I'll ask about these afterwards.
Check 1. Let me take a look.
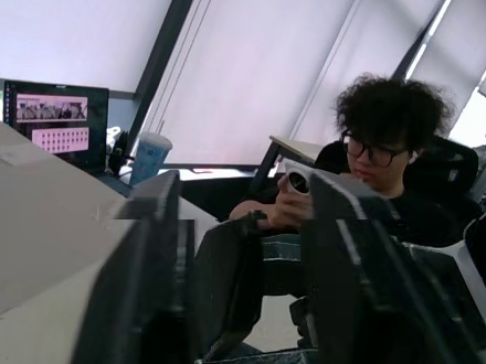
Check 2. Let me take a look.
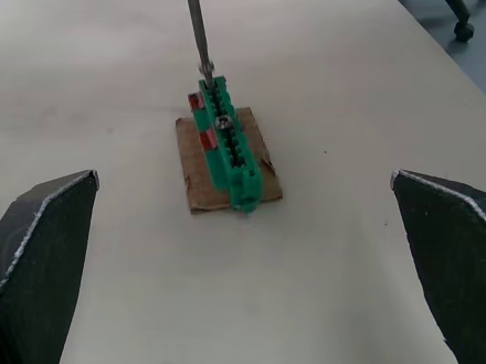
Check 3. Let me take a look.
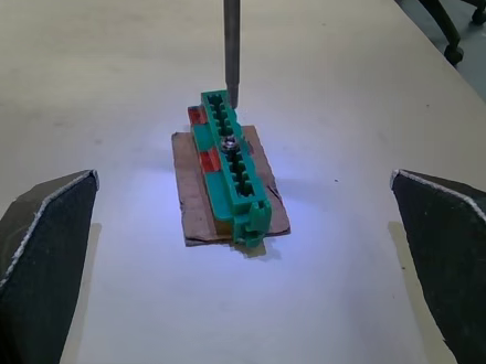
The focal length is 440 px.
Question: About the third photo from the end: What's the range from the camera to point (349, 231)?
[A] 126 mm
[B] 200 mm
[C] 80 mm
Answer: C

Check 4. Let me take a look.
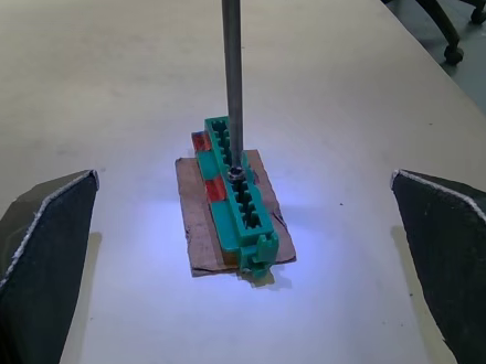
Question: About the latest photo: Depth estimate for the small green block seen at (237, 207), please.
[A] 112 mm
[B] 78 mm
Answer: A

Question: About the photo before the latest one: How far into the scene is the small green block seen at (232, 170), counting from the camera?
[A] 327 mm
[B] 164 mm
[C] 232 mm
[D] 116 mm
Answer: D

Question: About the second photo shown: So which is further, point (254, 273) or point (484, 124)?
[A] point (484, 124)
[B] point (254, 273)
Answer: A

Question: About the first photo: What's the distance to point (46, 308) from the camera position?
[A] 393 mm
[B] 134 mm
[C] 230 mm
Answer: A

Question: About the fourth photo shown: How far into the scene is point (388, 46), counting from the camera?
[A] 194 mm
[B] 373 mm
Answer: A

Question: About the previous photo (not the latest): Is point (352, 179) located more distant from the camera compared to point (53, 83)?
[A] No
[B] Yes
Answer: A

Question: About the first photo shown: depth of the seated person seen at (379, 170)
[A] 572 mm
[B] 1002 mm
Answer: B

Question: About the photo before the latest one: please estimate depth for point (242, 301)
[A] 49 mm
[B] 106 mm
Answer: B

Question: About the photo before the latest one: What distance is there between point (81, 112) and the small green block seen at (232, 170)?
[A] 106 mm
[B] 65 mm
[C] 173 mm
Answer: B

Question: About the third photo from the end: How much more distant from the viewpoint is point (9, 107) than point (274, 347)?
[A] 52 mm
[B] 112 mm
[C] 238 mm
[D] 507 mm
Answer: A

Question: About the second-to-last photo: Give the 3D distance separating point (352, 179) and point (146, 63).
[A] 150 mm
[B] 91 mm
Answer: B

